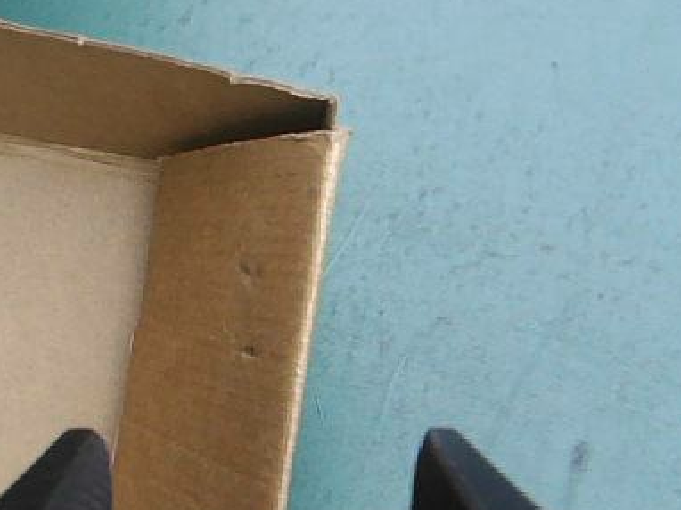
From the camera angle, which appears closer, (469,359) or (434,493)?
(434,493)

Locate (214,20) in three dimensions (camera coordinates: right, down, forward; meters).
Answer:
(-0.047, -0.088, 0.328)

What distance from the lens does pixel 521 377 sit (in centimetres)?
33.0

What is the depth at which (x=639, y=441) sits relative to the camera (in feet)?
1.091

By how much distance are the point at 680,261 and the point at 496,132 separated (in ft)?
0.267

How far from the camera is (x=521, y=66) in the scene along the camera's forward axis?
0.340 metres

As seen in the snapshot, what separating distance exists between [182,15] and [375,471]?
0.183 meters

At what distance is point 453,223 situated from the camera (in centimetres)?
33.2

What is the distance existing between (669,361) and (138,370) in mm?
192

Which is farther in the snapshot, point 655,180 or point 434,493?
point 655,180

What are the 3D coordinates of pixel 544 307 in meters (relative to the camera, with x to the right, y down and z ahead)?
(0.074, 0.019, 0.333)

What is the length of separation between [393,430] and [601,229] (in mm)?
107

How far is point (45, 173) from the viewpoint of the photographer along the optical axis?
0.309 m

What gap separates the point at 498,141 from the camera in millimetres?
337

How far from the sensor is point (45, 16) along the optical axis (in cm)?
32.0

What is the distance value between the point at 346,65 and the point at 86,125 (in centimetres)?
10.4

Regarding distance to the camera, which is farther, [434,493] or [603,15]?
[603,15]

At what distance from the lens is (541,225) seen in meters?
0.336

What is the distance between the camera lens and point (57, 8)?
322 mm

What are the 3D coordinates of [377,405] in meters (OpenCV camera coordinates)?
(0.013, 0.055, 0.323)

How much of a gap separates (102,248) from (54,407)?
5.9 cm
